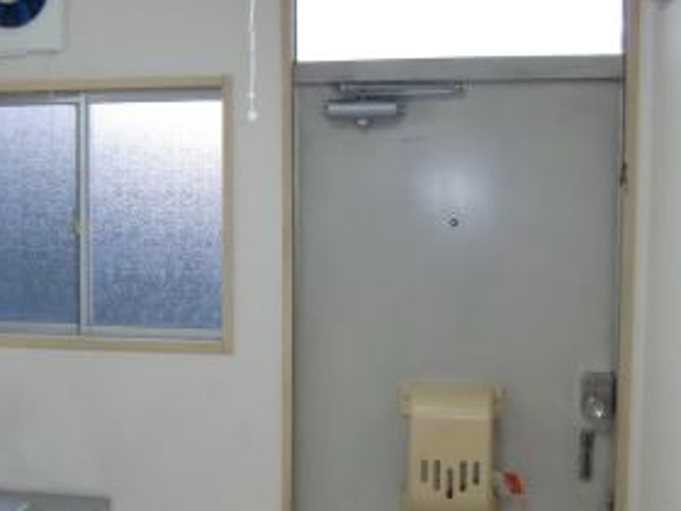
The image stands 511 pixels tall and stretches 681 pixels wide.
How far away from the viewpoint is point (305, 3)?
296 centimetres

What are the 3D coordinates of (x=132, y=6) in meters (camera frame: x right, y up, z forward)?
(-0.63, 0.76, 2.96)

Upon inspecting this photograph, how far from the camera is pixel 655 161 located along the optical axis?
2.73 metres

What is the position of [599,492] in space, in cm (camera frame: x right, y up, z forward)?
(73, -68, 292)

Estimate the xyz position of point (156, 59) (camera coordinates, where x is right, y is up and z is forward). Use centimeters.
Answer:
(-56, 59, 296)

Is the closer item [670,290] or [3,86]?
[670,290]

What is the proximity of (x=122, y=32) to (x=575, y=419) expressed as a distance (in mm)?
1756

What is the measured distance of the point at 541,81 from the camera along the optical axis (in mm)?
2860

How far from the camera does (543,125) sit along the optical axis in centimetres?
287

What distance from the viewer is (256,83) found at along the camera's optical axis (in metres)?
2.92

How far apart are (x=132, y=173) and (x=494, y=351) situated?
1.23 metres

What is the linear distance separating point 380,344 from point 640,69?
1.04m

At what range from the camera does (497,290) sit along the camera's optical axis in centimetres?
290

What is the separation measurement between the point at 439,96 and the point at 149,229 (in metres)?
0.97

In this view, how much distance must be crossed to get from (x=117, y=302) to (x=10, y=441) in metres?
0.56

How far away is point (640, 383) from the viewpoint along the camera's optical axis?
2842 millimetres

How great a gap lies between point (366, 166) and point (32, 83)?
106cm

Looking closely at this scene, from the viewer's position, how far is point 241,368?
2.96 m

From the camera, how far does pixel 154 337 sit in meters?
3.04

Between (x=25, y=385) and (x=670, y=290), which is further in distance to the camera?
(x=25, y=385)
